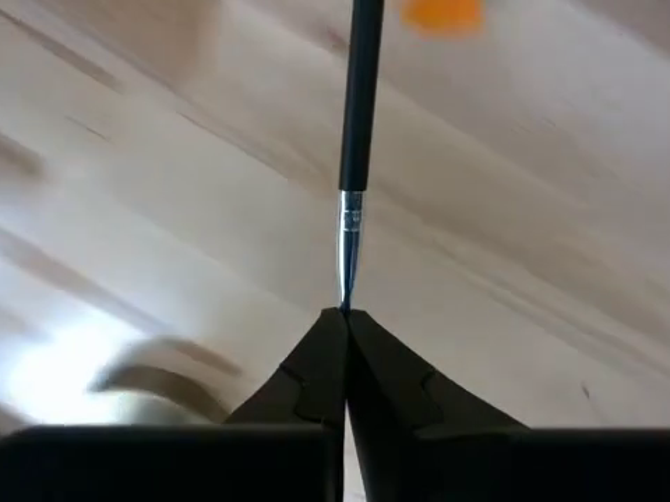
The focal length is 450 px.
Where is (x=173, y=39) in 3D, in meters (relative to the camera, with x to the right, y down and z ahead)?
(-0.055, -0.072, 0.150)

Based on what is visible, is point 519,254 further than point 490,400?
No

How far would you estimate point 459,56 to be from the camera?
138 millimetres

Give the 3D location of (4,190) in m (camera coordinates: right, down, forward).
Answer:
(-0.143, -0.026, 0.187)

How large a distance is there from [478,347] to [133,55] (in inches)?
6.51

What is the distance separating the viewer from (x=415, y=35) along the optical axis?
138 mm

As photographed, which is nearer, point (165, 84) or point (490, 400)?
point (165, 84)

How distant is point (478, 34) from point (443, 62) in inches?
0.47

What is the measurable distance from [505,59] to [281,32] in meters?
0.069

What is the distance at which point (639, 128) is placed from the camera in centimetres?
13.7

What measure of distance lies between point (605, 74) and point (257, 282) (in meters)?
0.135

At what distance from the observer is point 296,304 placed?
7.18 inches

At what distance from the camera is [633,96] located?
13.4 centimetres

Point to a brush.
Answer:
(353, 126)

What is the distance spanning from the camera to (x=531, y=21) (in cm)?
13.1

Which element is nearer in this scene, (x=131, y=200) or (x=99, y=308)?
(x=131, y=200)

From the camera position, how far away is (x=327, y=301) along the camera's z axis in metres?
0.179

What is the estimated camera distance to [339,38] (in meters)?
0.141
